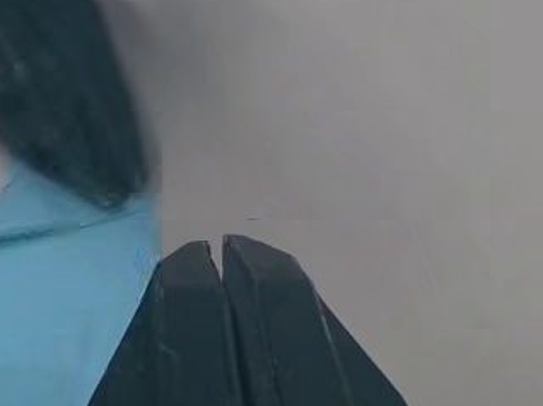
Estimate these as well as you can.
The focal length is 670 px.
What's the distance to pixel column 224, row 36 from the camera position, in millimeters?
Roughly 161 millimeters from the viewpoint.
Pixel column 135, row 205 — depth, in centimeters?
I'd estimate 13.0 centimeters.
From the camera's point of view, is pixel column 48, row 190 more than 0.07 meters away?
Yes
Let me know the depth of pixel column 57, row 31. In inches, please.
The camera is 4.8 inches from pixel column 57, row 31.
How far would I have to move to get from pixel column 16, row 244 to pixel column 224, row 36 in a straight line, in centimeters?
approx 7.1 centimeters
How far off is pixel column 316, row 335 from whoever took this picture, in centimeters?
7.3 centimeters, roughly.
